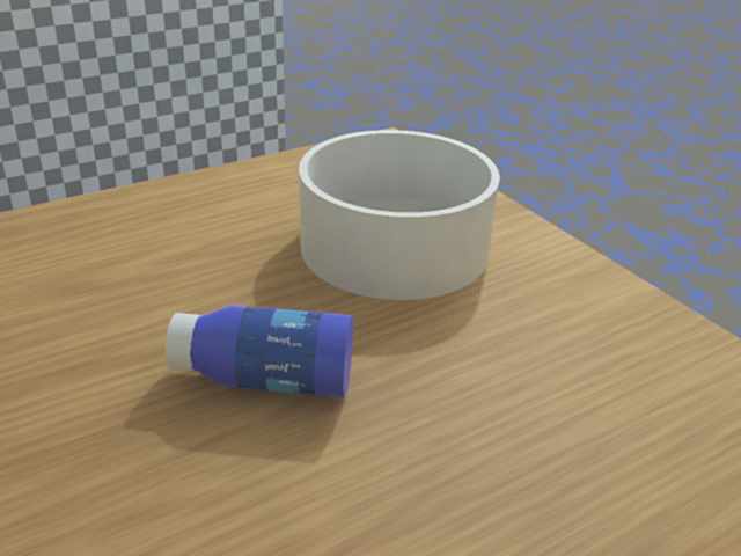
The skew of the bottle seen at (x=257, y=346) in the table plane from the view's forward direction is 86 degrees.
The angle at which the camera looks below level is 33 degrees.
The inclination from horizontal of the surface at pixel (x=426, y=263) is 90 degrees.
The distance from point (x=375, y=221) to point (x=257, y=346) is 118 mm.
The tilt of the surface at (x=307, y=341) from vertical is 54 degrees.
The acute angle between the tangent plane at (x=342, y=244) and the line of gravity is 0 degrees.
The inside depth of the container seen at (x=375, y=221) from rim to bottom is 52 mm.
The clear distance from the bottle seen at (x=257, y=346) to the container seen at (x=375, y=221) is 67 mm.
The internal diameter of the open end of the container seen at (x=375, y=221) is 122 mm.
